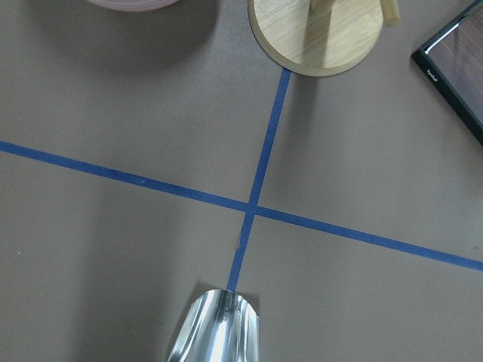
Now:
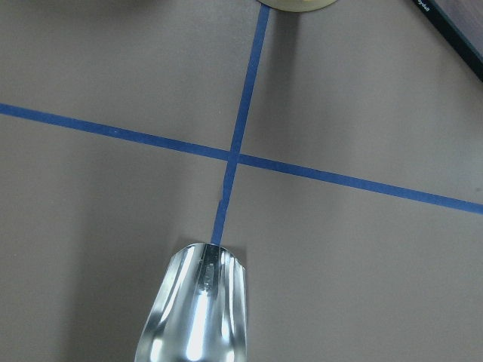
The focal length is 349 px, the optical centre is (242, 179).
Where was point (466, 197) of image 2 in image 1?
[466, 254]
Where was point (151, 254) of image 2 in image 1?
[170, 298]
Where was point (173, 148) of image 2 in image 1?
[195, 198]
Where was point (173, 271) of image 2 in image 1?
[192, 315]
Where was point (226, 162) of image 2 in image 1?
[244, 213]
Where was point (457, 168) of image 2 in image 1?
[458, 227]
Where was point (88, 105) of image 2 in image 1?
[118, 155]
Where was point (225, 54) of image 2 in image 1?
[247, 113]
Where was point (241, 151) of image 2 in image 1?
[259, 204]
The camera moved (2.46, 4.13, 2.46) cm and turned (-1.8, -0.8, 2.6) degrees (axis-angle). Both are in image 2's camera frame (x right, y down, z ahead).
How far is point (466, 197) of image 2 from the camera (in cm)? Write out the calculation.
Same point in image 1: (466, 254)
Lens distortion: small
Corrected for the turn = (466, 254) rotated by (1.8, 0.8, -2.6) degrees = (475, 233)
Parallax in y = 233 - 197 = 36 px
Pixels from centre = 233 - 179 = 54 px
Depth = (focal length * move down - pixels from centre * move ahead) / parallax = (349 * 4.13 - 54 * 2.46) / 36 = (1441.37 - 132.84) / 36 = 1308.53 / 36 = 36.3 cm
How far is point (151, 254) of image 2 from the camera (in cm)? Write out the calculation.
Same point in image 1: (170, 298)
Lens distortion: small
Corrected for the turn = (170, 298) rotated by (1.8, 0.8, -2.6) degrees = (181, 289)
Parallax in y = 289 - 254 = 35 px
Pixels from centre = 289 - 179 = 110 px
Depth = (focal length * move down - pixels from centre * move ahead) / parallax = (349 * 4.13 - 110 * 2.46) / 35 = (1441.37 - 270.6) / 35 = 1170.77 / 35 = 33.5 cm
